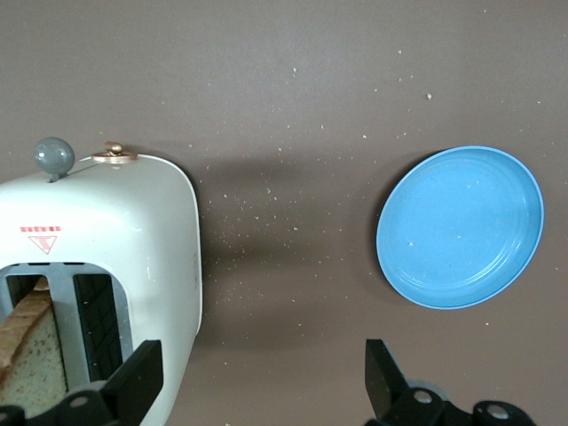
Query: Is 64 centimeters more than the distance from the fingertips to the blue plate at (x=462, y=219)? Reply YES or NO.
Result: YES
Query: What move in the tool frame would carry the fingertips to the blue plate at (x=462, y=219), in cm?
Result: 21.9 centimeters right, 3.7 centimeters up and 24.6 centimeters forward
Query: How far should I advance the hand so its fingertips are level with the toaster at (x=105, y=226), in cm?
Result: about 5.7 centimeters
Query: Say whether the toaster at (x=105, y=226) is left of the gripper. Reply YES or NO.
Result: YES
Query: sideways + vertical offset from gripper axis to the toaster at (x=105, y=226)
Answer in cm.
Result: 10.5 centimeters left and 5.1 centimeters up
